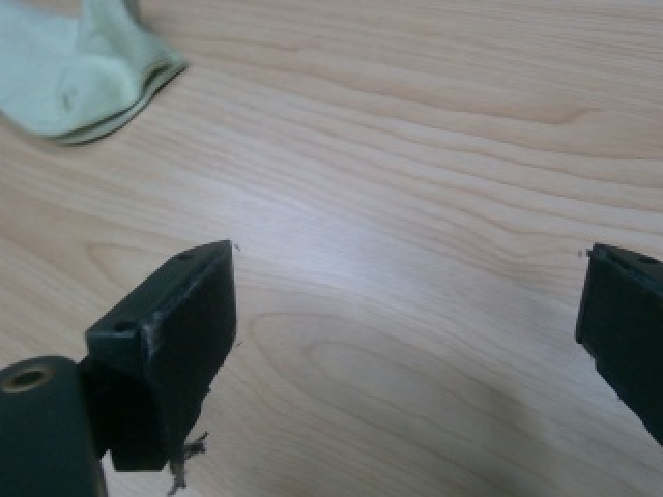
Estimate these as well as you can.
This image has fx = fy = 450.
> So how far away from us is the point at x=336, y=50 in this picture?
~21.6 centimetres
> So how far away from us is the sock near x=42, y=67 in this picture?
~24.1 centimetres
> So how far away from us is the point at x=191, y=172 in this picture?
~18.9 centimetres
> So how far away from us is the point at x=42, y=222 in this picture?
~18.8 centimetres
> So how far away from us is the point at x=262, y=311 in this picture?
~14.9 centimetres
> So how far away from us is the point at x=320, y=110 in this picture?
~19.6 centimetres
